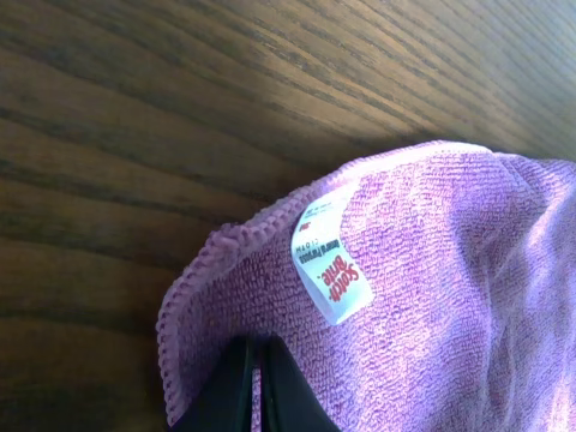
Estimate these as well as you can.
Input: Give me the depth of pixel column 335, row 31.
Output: 11.8 centimetres
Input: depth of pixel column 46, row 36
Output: 6.8 centimetres
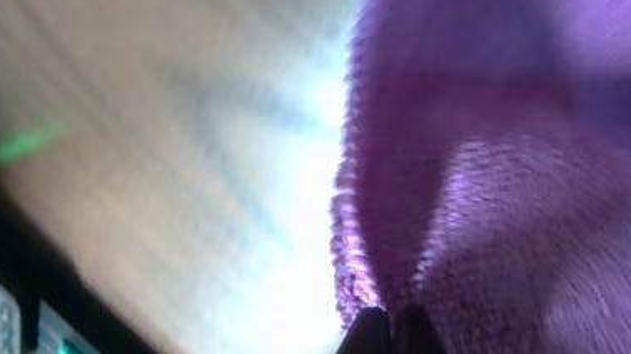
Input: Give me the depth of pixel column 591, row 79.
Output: 11.5 centimetres
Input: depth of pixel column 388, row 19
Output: 13.4 centimetres
